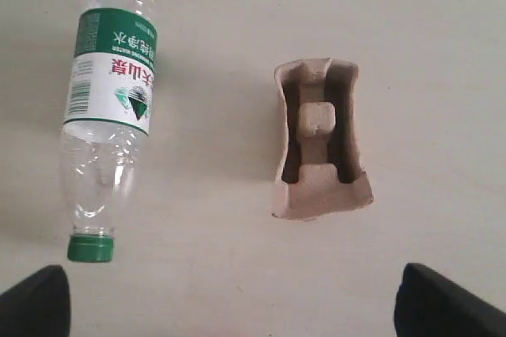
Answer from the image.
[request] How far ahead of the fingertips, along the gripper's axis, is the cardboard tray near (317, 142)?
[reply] Looks like 19.7 cm.
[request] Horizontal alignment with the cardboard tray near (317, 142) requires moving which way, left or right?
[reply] Right, that's it.
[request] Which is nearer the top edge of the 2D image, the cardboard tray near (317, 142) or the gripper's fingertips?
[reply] The cardboard tray near (317, 142) is closer to the top edge than the gripper's fingertips.
